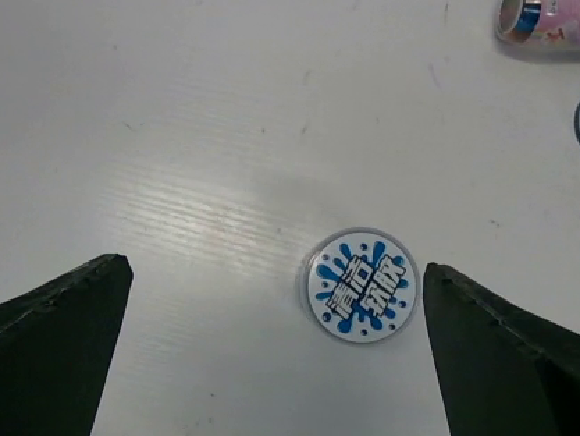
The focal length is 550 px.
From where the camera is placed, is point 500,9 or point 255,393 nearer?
point 255,393

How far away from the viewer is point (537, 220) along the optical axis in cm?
36.8

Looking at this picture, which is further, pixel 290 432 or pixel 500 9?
pixel 500 9

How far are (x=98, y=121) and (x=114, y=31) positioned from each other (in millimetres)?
64

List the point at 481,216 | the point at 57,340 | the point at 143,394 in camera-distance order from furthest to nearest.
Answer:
1. the point at 481,216
2. the point at 143,394
3. the point at 57,340

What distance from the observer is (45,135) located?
35.9 cm

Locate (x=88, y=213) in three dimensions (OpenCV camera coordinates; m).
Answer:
(-0.131, -0.003, 0.355)

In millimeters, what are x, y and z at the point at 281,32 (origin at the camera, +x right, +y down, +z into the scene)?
(-6, -128, 375)

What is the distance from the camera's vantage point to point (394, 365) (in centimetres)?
35.4

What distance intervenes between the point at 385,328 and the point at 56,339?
0.678ft

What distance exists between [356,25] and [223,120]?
115mm

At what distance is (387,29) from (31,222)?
272mm

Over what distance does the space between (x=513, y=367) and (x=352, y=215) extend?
0.276 metres

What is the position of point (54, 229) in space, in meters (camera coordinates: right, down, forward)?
(-0.152, 0.007, 0.353)

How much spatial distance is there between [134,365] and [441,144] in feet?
0.816

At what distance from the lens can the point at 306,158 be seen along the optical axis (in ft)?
1.200

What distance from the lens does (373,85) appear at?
0.374 m

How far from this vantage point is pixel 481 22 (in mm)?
382

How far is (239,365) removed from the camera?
0.349 metres

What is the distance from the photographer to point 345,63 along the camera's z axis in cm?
37.4

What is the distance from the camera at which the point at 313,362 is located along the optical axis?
1.153 feet

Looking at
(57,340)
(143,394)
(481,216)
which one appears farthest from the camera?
(481,216)
